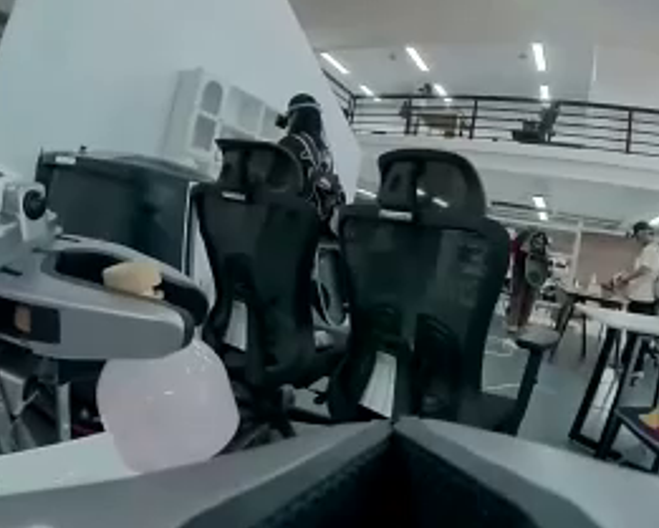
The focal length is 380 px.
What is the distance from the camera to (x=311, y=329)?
127.6 cm

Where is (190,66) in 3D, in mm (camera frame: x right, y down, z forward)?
(-1081, -1446, 2632)

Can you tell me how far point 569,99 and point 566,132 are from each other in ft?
1.873

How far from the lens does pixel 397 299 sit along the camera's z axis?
0.975 meters

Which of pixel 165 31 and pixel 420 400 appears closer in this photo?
pixel 420 400

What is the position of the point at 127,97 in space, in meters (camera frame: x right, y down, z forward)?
(-1.359, -1.060, 2.295)

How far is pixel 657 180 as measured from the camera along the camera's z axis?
4.021 metres

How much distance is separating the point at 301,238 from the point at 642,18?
6.414 meters

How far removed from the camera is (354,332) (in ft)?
3.636

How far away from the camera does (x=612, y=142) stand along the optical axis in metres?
4.445

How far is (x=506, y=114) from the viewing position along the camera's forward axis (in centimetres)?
539.3

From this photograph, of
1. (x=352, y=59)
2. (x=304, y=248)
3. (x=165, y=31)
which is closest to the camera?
(x=304, y=248)

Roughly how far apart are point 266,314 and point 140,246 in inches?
21.28

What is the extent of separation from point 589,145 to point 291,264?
18.188 feet

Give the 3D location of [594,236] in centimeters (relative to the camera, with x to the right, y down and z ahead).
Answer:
(417.9, -39.5, 512.0)

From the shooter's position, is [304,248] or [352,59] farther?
[352,59]

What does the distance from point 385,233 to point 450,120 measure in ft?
18.872

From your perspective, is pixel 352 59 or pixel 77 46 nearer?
pixel 77 46

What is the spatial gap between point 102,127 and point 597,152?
5.720 m

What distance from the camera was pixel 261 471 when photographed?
82 millimetres

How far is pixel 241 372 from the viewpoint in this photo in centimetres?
126.3

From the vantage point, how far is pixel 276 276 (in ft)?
3.898

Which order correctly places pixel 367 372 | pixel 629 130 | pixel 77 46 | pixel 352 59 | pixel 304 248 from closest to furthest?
pixel 367 372 → pixel 304 248 → pixel 77 46 → pixel 629 130 → pixel 352 59
